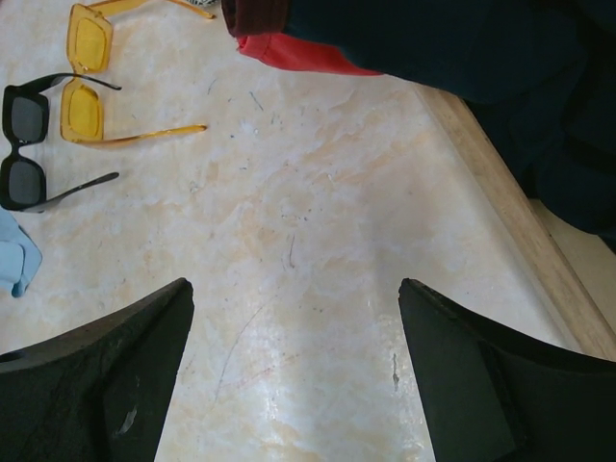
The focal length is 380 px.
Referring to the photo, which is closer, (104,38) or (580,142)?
(580,142)

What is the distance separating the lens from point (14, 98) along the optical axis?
1.394 ft

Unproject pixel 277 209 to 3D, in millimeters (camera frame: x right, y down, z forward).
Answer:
(-26, -21, 325)

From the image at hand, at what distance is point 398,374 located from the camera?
0.28 m

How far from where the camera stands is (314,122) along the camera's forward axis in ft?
1.03

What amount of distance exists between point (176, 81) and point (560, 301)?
1.227 ft

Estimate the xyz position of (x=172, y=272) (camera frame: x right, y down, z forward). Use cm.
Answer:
(-13.1, 3.8, 36.6)

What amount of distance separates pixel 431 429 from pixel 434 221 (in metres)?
0.18

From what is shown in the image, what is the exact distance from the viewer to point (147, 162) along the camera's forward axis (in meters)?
0.39

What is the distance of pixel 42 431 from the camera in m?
0.06

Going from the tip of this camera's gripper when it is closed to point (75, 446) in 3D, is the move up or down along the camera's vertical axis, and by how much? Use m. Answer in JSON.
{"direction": "down", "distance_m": 0.021}

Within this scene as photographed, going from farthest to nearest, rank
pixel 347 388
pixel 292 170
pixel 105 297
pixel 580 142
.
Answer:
1. pixel 105 297
2. pixel 292 170
3. pixel 347 388
4. pixel 580 142

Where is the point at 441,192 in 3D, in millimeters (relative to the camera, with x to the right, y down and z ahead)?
(96, -30, 272)

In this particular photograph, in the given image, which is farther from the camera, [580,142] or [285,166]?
[285,166]

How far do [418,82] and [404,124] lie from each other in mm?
94

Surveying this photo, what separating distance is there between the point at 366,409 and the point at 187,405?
17.3cm

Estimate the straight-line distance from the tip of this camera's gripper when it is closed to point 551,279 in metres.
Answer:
0.14

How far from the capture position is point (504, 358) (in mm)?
74

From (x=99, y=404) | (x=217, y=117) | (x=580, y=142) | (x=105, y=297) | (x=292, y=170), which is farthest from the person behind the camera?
(x=105, y=297)

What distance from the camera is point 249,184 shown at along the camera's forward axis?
0.34m

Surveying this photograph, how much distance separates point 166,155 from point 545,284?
0.34 meters

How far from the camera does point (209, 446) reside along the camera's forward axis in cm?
33.8

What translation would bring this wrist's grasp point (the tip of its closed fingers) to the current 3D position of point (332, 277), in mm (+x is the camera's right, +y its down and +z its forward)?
(23, 14, 152)

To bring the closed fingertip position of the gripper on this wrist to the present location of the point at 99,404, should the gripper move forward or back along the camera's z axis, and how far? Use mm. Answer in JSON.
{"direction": "back", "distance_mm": 69}

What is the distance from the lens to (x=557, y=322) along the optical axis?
0.664 ft

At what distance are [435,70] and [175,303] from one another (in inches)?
6.13

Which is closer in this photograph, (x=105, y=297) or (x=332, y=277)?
(x=332, y=277)
